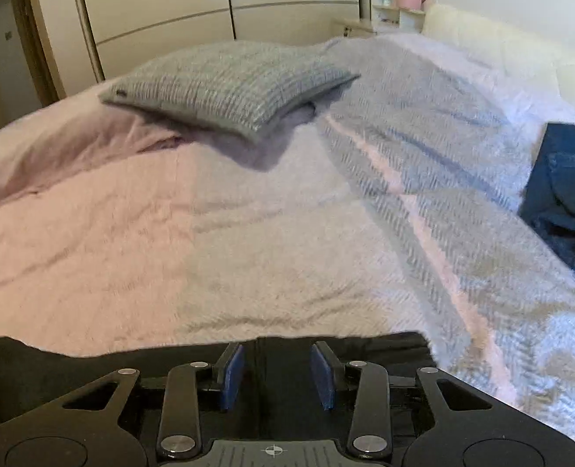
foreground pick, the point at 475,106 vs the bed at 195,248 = the bed at 195,248
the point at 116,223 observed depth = 42.0 centimetres
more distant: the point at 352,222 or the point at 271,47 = the point at 271,47
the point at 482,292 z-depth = 26.8 centimetres
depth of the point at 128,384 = 7.5 centimetres
